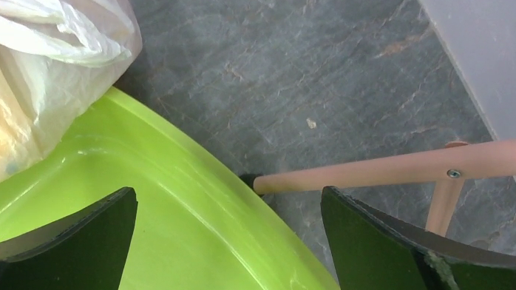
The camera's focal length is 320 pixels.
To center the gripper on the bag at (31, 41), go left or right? left
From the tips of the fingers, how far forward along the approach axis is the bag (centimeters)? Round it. 3
